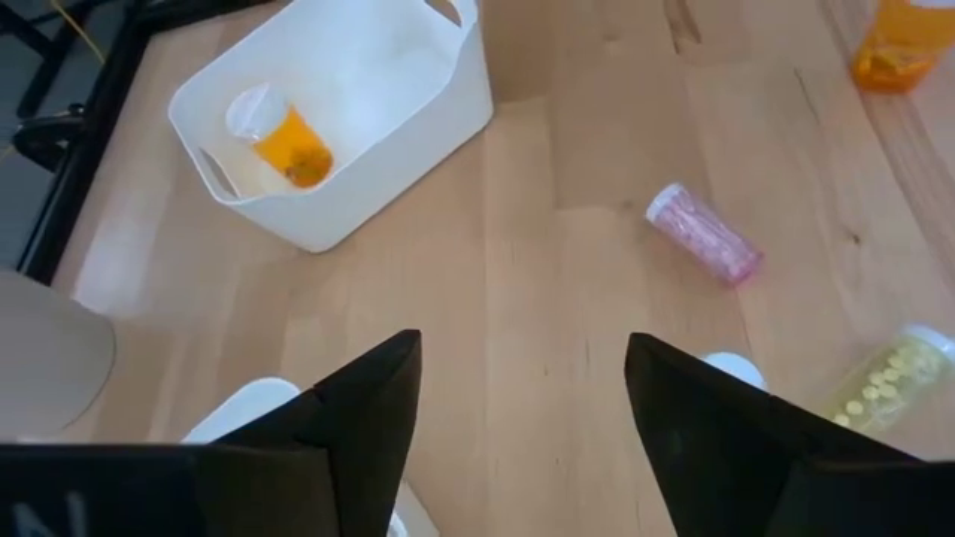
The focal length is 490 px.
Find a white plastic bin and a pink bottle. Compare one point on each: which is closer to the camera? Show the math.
White plastic bin: pixel (376, 66), depth ≈ 41.0 cm
Pink bottle: pixel (681, 215), depth ≈ 26.9 cm
Depths: 26.9 < 41.0
Closer: pink bottle
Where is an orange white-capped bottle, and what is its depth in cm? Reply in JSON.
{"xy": [910, 38], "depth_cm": 25.6}
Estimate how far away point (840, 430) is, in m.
0.064
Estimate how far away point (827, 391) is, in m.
0.232
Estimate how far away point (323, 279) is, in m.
0.338
